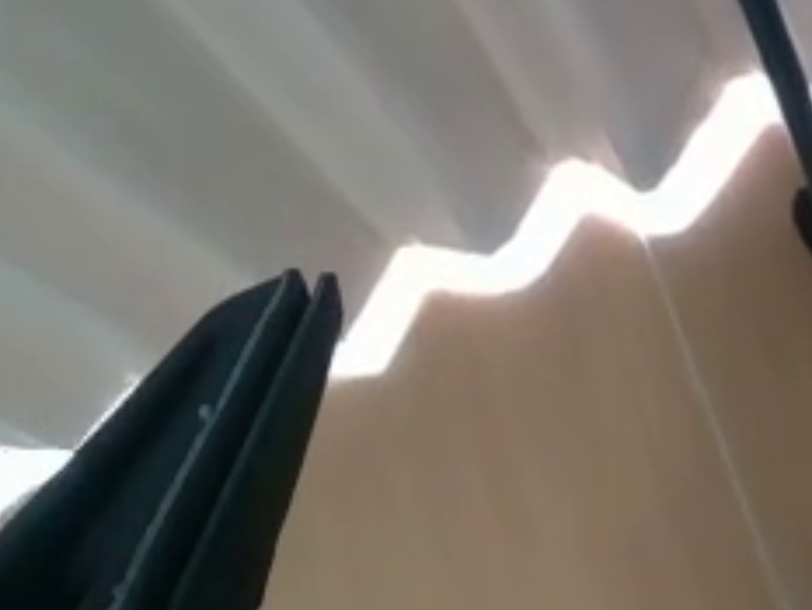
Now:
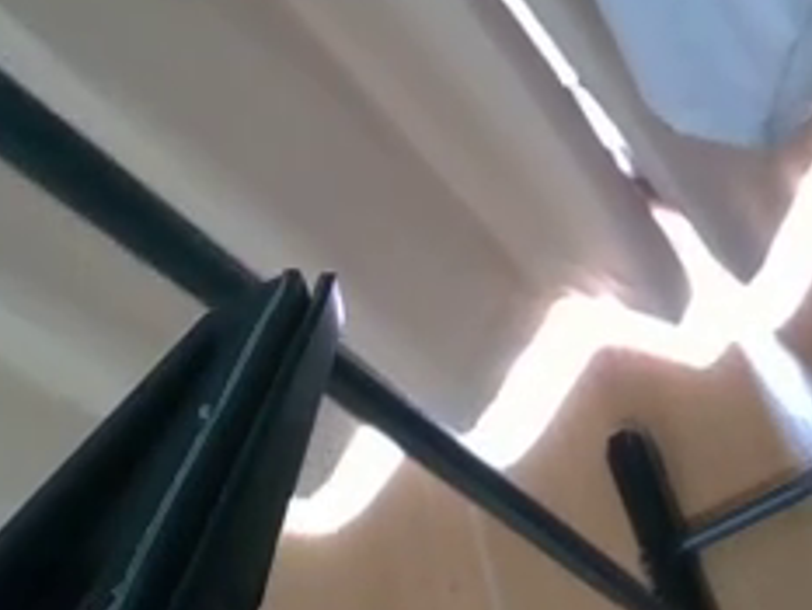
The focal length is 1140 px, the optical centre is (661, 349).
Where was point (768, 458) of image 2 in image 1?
out of view
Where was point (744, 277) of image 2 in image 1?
out of view
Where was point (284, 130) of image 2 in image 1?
out of view
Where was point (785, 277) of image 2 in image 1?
out of view
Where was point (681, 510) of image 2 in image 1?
out of view
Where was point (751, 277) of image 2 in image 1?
out of view
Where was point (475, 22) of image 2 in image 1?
out of view
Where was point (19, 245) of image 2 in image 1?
out of view
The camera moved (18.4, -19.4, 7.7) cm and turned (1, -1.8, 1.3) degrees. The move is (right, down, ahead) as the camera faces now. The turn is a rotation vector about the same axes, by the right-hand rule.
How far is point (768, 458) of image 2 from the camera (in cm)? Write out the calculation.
Same point in image 1: out of view, so can't triangulate
Depth by eye ≈ 88.7 cm
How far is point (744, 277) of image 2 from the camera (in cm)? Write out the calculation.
Same point in image 1: out of view, so can't triangulate
Depth by eye ≈ 93.2 cm
